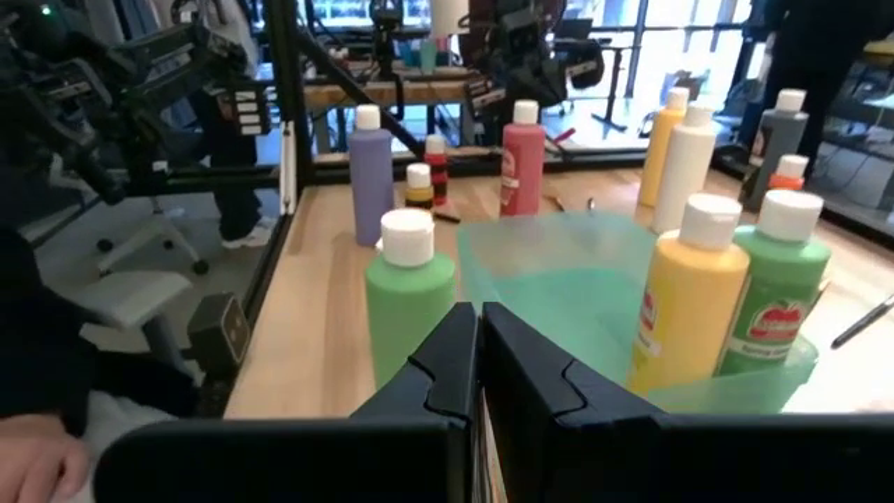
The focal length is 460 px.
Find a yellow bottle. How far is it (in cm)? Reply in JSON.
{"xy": [700, 264], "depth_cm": 25.1}
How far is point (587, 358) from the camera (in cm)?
38.6
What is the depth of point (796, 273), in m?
0.256
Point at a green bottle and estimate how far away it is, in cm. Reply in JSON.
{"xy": [411, 284], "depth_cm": 24.2}
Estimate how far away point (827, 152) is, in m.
3.135
